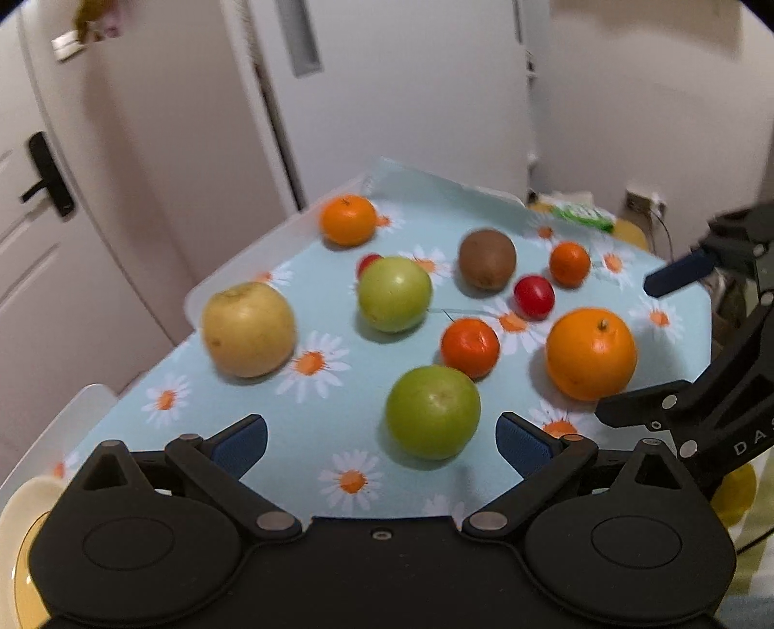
Question: will need to grip the green apple at (433, 411), how wide is it
Measure in centimetres. Format: JSON
Answer: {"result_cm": 5.0}

Question: closer one? the daisy-print cloth at (299, 425) / the green apple at (433, 411)
Format: JSON
Answer: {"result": "green apple"}

